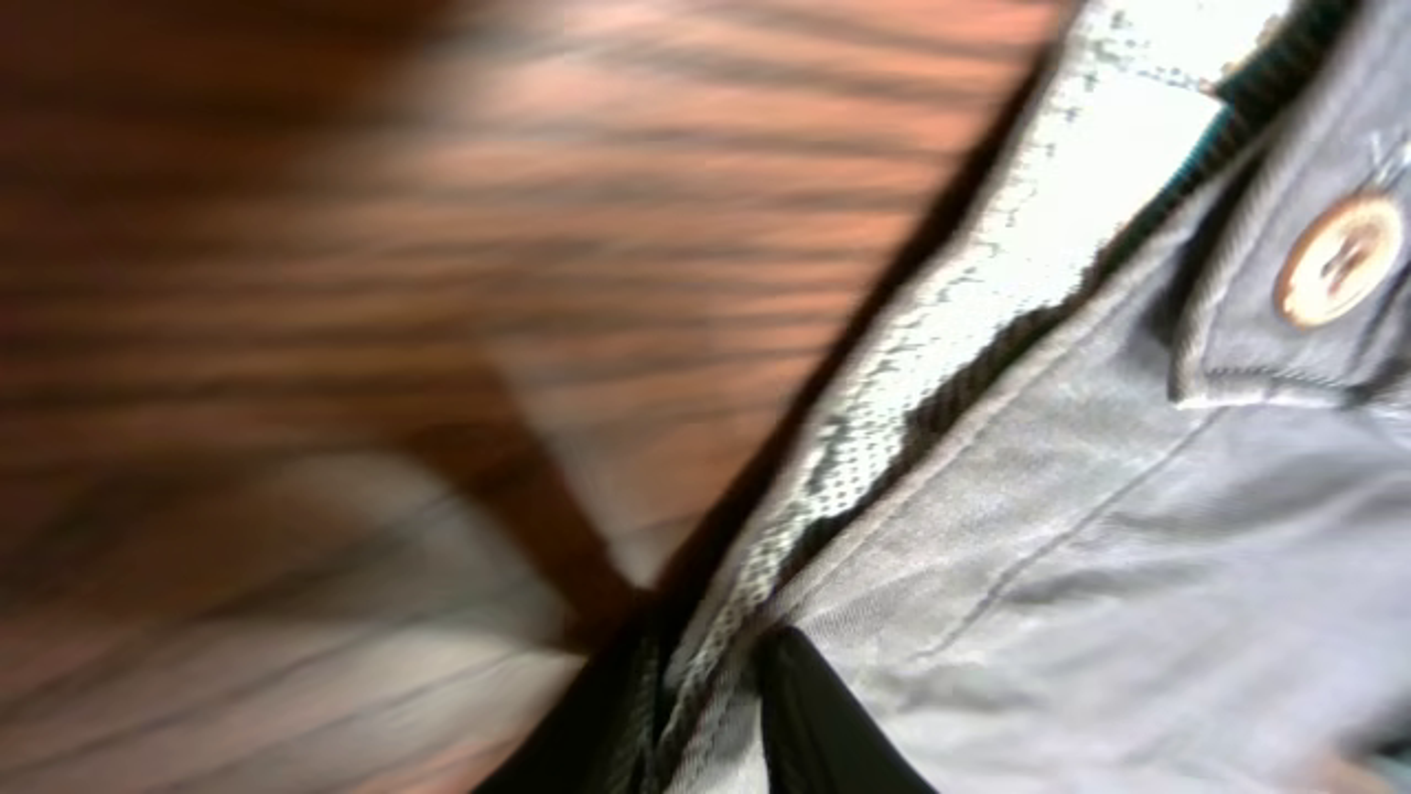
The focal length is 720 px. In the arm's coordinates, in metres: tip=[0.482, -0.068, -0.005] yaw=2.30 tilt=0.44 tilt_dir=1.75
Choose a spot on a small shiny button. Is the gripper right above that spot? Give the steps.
Small shiny button: at (1350, 243)
Where the gripper would land: (700, 652)
Gap right in the picture ≈ 0.095 m
Gap up in the picture ≈ 0.043 m
Picture right, in the arm's axes = (cos(yaw), sin(yaw)) = (cos(2.30), sin(2.30)) = (-0.666, 0.746)
Picture up, in the arm's axes = (-sin(yaw), cos(yaw)) = (-0.746, -0.666)
Move = gap right × picture right + gap up × picture up = 0.095 × (-0.666, 0.746) + 0.043 × (-0.746, -0.666) = (-0.095, 0.042) m
Target = tip + move = (0.482, -0.068) + (-0.095, 0.042) = (0.387, -0.026) m
Distance to move = √((-0.095)² + 0.042²) = 0.104 m
Lined up (within 0.02 m)? 0.104 ≥ 0.02, so no
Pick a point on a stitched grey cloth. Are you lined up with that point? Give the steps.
Stitched grey cloth: at (1105, 607)
Where the gripper would land: (700, 652)
Gap right in the picture ≈ 0.083 m
Gap up in the picture ≈ -0.031 m (measured in the arm's xy plane; from this camera angle, the point appears above the landing spot)
Picture right, in the arm's axes = (cos(yaw), sin(yaw)) = (cos(2.30), sin(2.30)) = (-0.666, 0.746)
Picture up, in the arm's axes = (-sin(yaw), cos(yaw)) = (-0.746, -0.666)
Move = gap right × picture right + gap up × picture up = 0.083 × (-0.666, 0.746) + (-0.031) × (-0.746, -0.666) = (-0.032, 0.083) m
Target = tip + move = (0.482, -0.068) + (-0.032, 0.083) = (0.450, 0.015) m
Distance to move = √((-0.032)² + 0.083²) = 0.089 m
Lined up (within 0.02 m)? 0.089 ≥ 0.02, so no
